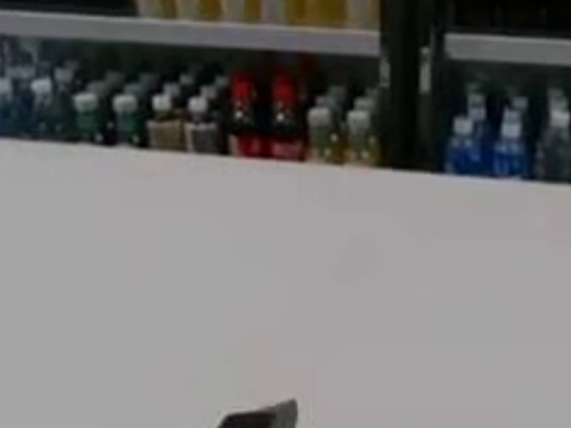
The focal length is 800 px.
> How far is the spot at pixel x=337, y=13 from me, looking through this camera? Measure in cm. A rough figure will do. Don't use digits.
one hundred thirty-six centimetres
> Do you think the spot at pixel x=85, y=131 or the spot at pixel x=354, y=223 is closer to the camera?
the spot at pixel x=354, y=223
> Distance of the spot at pixel x=373, y=296 from camera < 20 centimetres?
no
> What's the straight distance from the spot at pixel x=252, y=95 over to the spot at pixel x=20, y=129? Measure in cm. A rough figure will do. Don't use digits.
forty-five centimetres
